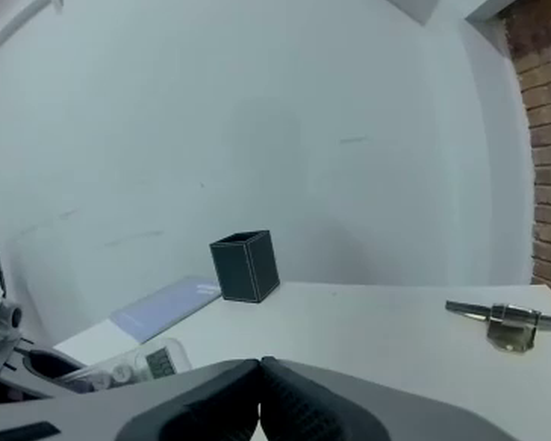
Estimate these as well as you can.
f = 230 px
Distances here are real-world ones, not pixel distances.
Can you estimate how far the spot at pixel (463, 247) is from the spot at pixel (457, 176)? I'd say 10.2 inches.
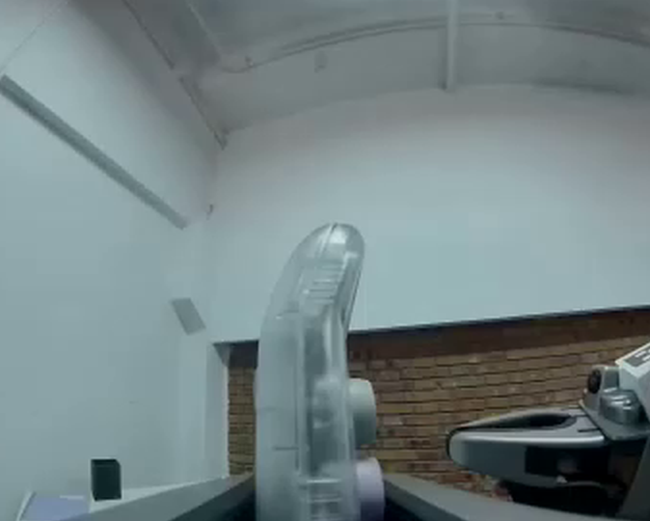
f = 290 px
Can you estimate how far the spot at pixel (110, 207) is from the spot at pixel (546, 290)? I'd say 93.2 inches.
